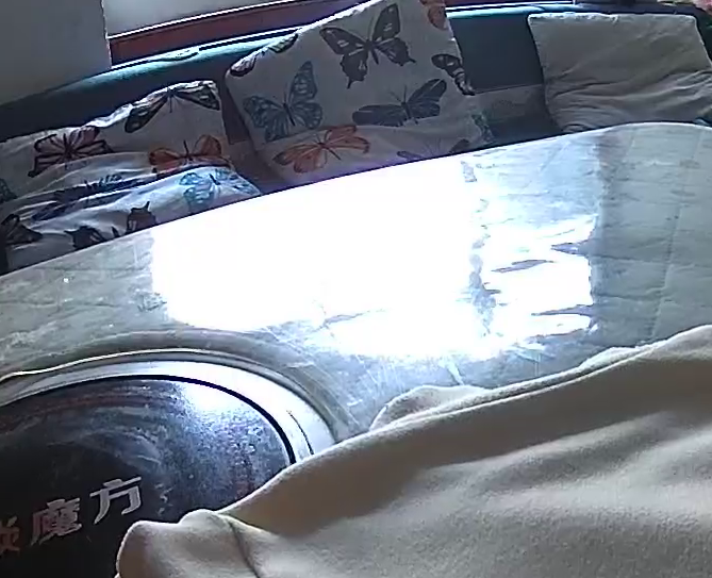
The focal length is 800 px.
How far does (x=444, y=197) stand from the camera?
543mm

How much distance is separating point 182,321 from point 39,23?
6.030 ft

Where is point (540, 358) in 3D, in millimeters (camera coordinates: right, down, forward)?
(74, 27, 313)

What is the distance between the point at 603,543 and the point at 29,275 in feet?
1.590

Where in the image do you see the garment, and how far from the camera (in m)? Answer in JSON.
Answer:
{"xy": [614, 525], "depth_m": 0.176}

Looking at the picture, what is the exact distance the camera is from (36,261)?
1.602 meters

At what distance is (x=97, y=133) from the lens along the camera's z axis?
5.987 feet

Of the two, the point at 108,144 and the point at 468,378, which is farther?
the point at 108,144

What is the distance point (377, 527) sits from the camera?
20.7cm

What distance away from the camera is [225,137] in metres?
1.951

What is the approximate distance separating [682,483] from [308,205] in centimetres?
41.7

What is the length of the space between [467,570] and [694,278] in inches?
9.87

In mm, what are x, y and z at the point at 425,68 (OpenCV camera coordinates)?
(162, -589, 2045)

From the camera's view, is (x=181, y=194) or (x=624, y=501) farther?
(x=181, y=194)

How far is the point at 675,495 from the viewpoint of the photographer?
177mm

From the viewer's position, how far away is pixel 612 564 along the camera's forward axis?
16.5 centimetres

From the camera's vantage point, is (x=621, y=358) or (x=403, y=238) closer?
(x=621, y=358)

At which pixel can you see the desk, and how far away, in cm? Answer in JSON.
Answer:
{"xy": [614, 228], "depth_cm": 45.0}

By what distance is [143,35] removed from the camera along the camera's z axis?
2258mm
